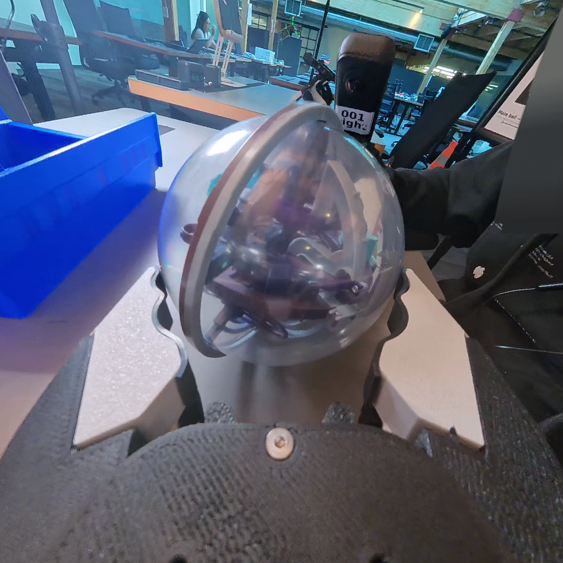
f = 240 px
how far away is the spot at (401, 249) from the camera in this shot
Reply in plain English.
I'd estimate 12cm.

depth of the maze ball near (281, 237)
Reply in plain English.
I'd estimate 10cm.

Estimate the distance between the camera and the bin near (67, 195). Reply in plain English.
That's 20cm.

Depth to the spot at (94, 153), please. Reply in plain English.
22cm from the camera.

